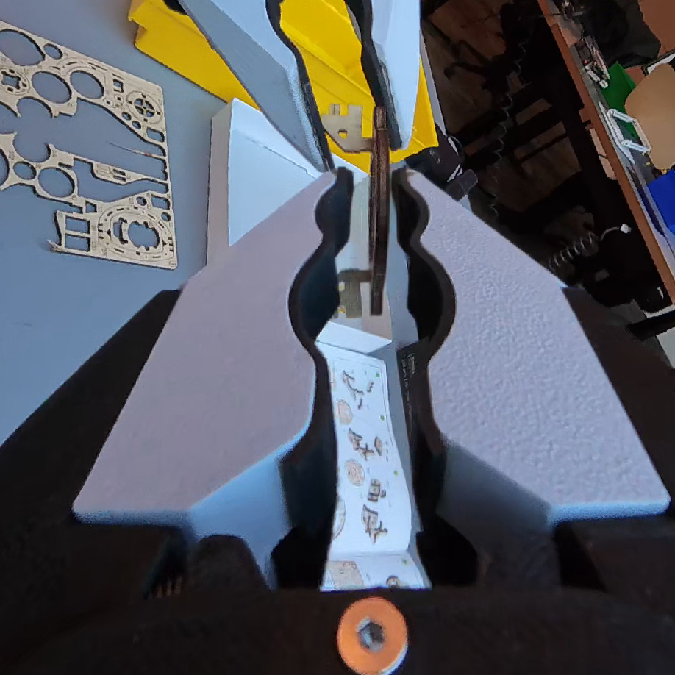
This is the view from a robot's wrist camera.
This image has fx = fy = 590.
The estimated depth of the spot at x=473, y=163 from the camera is 253 cm.
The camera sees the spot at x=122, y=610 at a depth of 6 cm.
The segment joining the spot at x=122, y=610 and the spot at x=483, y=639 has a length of 3 cm.
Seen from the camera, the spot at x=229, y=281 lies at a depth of 10 cm.
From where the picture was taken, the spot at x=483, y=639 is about 6 cm away.
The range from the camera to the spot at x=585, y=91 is 187 cm.
